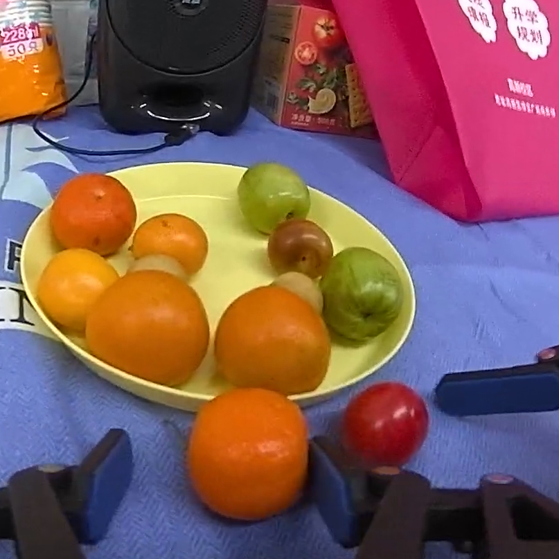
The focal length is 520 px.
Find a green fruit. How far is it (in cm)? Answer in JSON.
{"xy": [273, 194], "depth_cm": 26.3}
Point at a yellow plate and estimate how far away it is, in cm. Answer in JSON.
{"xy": [197, 190], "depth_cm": 29.8}
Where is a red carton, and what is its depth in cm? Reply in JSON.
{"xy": [308, 81], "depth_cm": 39.8}
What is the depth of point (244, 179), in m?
0.272
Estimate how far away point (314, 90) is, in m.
0.404
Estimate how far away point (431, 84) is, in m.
0.307
